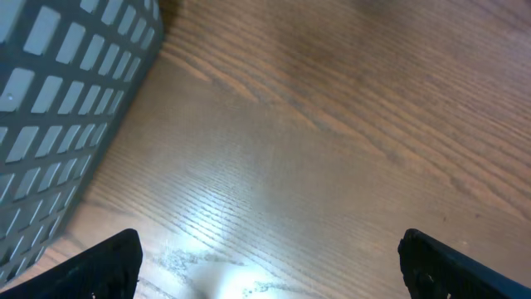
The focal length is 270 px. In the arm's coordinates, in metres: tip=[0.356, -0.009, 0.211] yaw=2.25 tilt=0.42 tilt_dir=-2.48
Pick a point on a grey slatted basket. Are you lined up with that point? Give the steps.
Grey slatted basket: at (80, 45)
Spot straight below the gripper: (264, 172)
Error right in the picture ≈ -0.123 m
Error up in the picture ≈ 0.099 m
Picture right, in the arm's axes = (cos(yaw), sin(yaw)) = (cos(2.25), sin(2.25)) = (-0.628, 0.778)
Picture up, in the arm's axes = (-sin(yaw), cos(yaw)) = (-0.778, -0.628)
Move = error right × picture right + error up × picture up = -0.123 × (-0.628, 0.778) + 0.099 × (-0.778, -0.628) = (0.000, -0.158) m
Goal = tip + move = (0.356, -0.009) + (0.000, -0.158) = (0.356, -0.167) m
Length of the move = √(0.000² + (-0.158)²) = 0.158 m
Lined up (within 0.02 m)? 0.158 ≥ 0.02, so no
